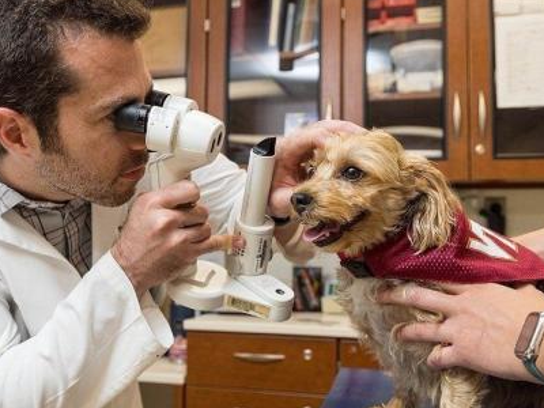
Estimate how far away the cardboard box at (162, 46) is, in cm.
238.7
